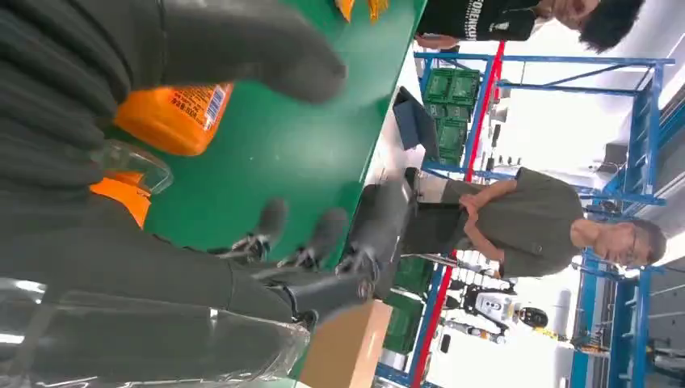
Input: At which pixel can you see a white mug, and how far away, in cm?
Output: Not visible.
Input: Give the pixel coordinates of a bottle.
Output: [173, 116]
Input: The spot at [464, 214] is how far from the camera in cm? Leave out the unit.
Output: 136.4
